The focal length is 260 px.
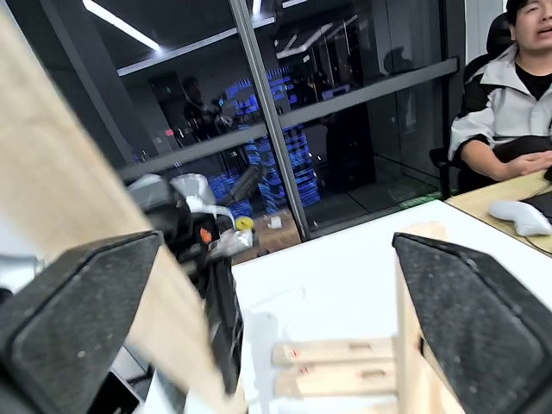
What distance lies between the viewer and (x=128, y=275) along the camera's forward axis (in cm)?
7.7

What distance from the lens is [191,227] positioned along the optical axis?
0.198 m

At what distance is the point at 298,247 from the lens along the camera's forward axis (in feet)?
2.252

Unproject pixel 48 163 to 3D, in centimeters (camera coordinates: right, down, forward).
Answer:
(-7.2, -1.9, 8.3)

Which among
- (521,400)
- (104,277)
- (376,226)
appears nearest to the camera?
(521,400)

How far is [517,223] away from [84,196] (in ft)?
2.207

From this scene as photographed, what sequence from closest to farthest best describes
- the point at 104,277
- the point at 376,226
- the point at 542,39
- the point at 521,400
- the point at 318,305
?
1. the point at 521,400
2. the point at 104,277
3. the point at 318,305
4. the point at 376,226
5. the point at 542,39

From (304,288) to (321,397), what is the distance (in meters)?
0.212

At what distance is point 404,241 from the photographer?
0.089 meters

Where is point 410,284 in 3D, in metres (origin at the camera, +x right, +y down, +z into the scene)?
(0.043, 0.020, 0.084)

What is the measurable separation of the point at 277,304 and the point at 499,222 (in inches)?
19.50

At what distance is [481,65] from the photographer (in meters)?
1.004

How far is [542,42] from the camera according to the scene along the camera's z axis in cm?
82.4

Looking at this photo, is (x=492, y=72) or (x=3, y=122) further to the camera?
(x=492, y=72)

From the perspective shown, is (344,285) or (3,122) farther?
(344,285)

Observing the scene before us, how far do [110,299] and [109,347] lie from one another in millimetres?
12

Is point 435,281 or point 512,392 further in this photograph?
point 435,281

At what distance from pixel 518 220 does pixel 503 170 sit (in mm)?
454

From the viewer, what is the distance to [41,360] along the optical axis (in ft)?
0.156

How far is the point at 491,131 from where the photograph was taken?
94.9cm

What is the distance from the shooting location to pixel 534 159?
2.481 feet

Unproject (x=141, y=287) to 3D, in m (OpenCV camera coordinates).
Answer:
(-0.043, 0.021, 0.083)

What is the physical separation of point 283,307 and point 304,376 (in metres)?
0.147
